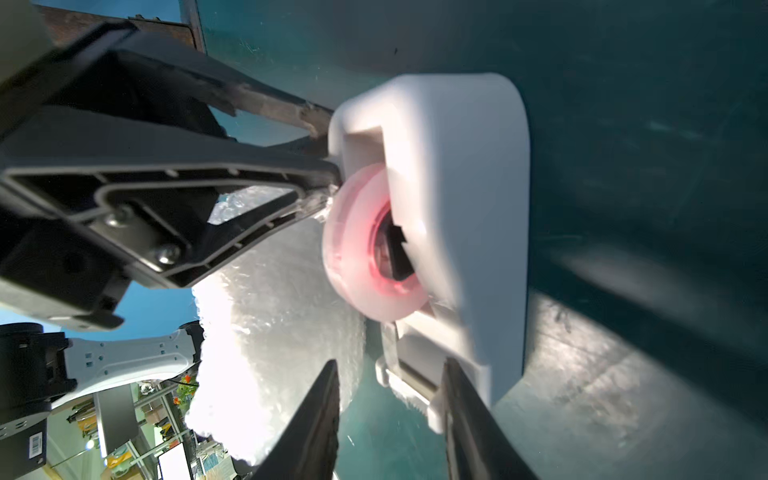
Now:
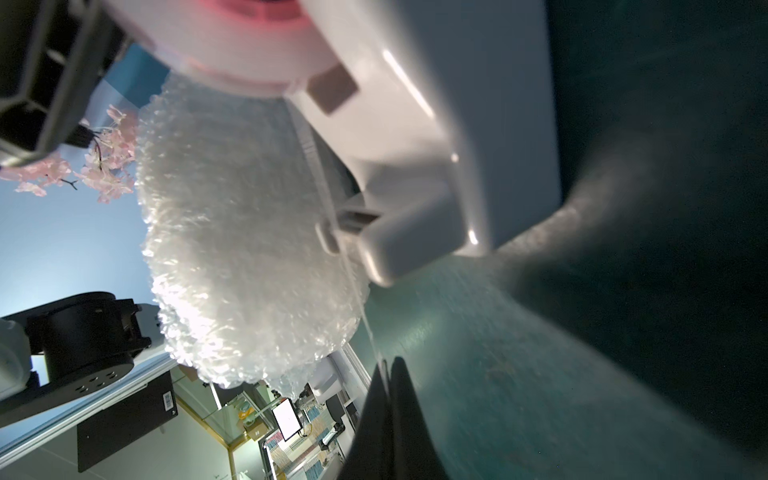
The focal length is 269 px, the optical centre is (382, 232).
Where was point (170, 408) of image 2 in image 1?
[36, 454]
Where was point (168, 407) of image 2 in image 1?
[34, 453]
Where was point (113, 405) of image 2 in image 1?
out of view
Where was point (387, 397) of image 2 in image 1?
on the gripper
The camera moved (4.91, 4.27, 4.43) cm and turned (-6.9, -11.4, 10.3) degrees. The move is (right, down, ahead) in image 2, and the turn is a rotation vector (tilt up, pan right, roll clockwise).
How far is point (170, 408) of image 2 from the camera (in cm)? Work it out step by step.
Match in image 1: (36, 454)
Lens distortion: small, but non-square pixels can throw off triangulation
Estimated depth ≈ 81.1 cm
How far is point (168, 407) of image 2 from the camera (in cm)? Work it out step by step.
Match in image 1: (34, 453)
Lens distortion: small, but non-square pixels can throw off triangulation
Estimated depth ≈ 81.0 cm
